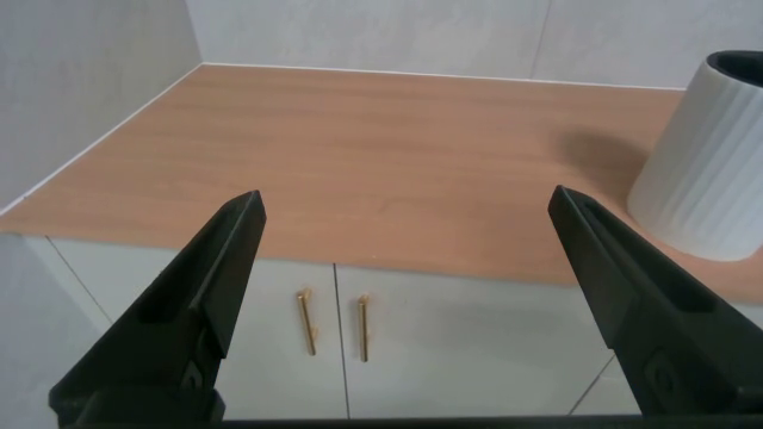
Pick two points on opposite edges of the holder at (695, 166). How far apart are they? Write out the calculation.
Actual span ≈ 21.3 cm
Endpoints: (695, 75), (695, 255)
Apparent span = 255 - 75 = 180 px
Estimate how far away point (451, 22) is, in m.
0.827
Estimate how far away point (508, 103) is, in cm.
79.7
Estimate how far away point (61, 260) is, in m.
0.528
